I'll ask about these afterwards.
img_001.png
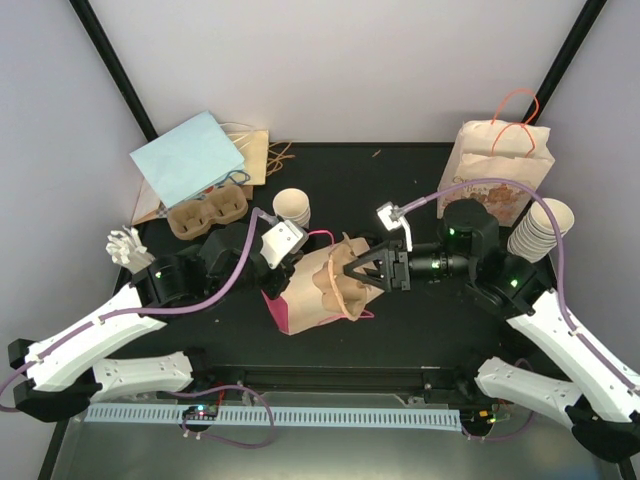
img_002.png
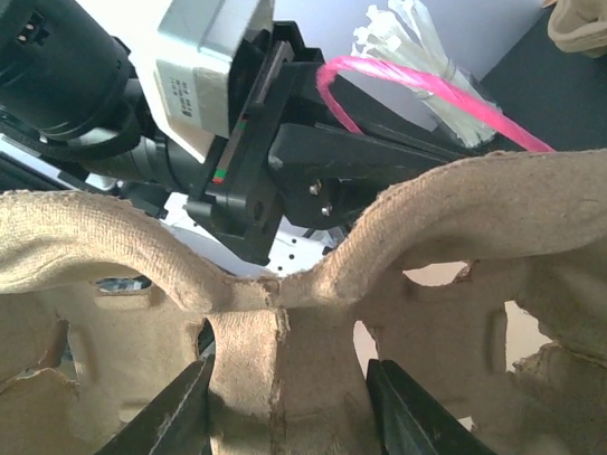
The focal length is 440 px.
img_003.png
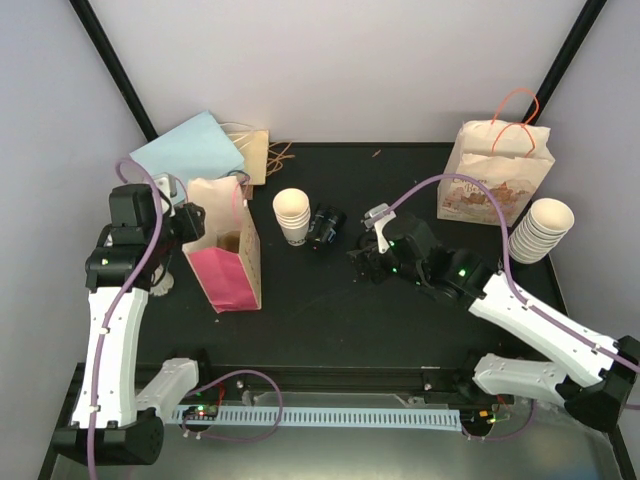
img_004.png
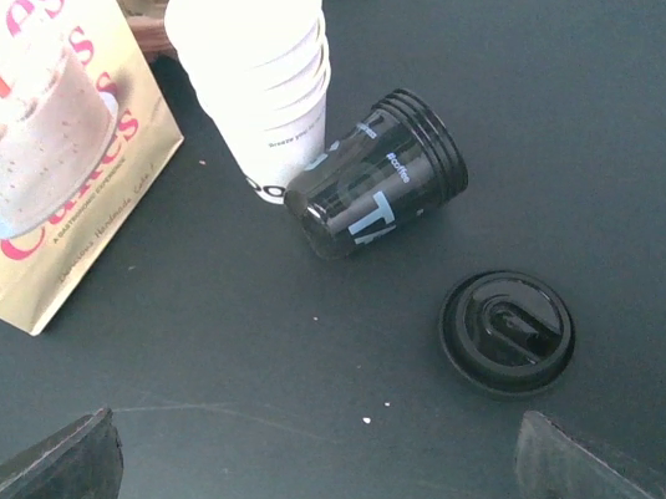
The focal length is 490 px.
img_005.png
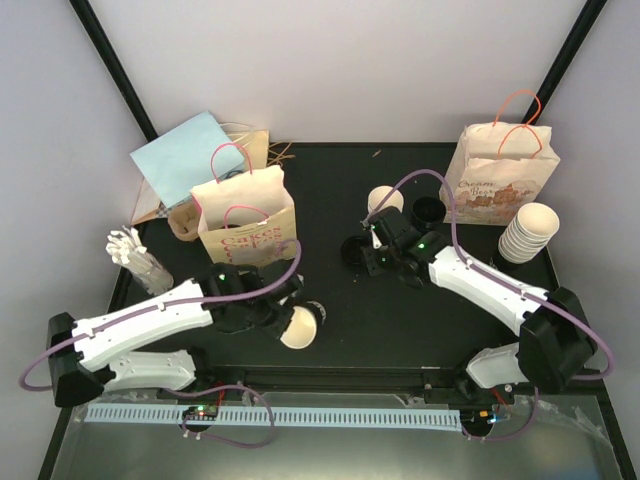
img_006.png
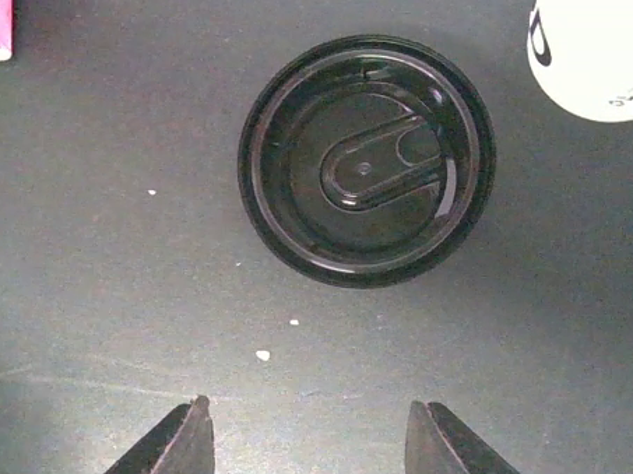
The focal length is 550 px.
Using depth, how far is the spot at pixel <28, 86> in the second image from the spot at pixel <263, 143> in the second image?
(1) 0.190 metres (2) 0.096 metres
2
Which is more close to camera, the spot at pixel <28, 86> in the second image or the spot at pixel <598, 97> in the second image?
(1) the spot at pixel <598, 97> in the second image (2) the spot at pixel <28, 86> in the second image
2
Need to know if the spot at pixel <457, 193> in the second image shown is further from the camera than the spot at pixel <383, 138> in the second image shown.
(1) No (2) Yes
1
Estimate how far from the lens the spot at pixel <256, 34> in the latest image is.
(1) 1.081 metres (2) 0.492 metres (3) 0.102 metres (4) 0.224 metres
4
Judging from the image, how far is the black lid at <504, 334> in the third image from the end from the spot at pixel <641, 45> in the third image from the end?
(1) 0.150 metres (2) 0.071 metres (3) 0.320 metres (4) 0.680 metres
3
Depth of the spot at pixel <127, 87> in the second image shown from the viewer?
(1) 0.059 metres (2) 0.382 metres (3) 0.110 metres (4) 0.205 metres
4
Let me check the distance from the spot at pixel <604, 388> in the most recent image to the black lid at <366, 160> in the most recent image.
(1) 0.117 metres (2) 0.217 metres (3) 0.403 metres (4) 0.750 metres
1
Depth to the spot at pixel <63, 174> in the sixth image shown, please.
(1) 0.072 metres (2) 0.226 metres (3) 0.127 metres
2
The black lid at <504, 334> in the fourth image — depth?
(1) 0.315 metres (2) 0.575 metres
1
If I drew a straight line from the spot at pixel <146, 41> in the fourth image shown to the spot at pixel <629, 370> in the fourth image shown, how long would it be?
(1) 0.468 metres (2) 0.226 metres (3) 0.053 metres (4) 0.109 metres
1
